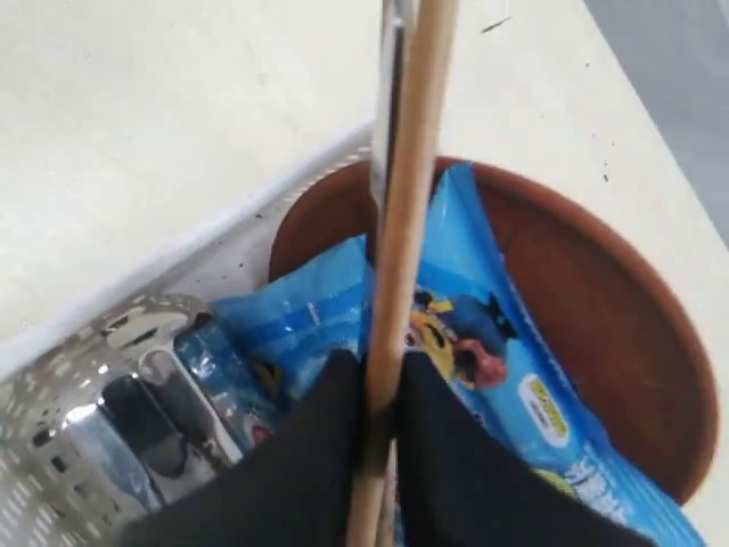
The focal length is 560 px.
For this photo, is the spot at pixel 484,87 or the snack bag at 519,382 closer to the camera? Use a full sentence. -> Between the spot at pixel 484,87 and the snack bag at 519,382, the one that comes first in depth is the snack bag at 519,382.
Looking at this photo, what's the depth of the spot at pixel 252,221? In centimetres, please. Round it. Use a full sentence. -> In camera coordinates, the spot at pixel 252,221 has a depth of 23 cm.
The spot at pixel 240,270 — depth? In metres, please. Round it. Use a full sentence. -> Along the camera's viewing axis, the spot at pixel 240,270 is 0.23 m out.
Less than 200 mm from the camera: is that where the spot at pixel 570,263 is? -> Yes.
